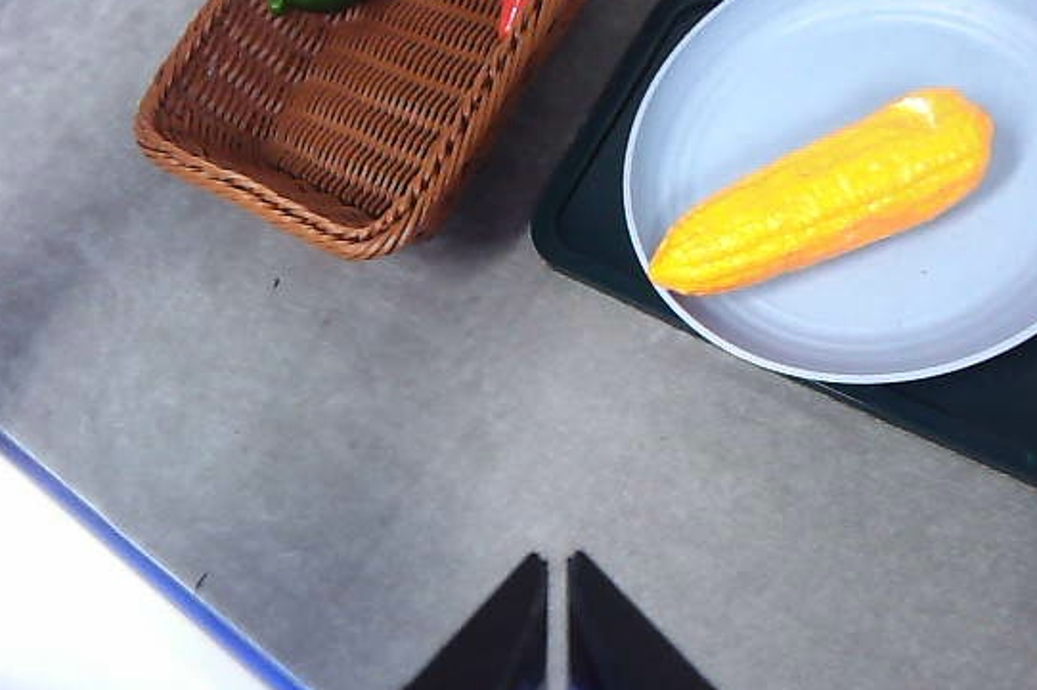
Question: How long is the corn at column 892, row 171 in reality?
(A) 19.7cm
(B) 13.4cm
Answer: (B) 13.4cm

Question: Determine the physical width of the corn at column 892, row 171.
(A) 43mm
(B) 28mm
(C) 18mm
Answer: (A) 43mm

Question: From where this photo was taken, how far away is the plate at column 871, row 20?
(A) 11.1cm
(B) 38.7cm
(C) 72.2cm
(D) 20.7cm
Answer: (B) 38.7cm

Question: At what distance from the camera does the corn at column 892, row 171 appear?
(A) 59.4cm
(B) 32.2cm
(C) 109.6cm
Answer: (B) 32.2cm

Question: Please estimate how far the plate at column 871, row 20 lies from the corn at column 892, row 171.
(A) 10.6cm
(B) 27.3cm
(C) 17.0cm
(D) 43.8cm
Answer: (A) 10.6cm

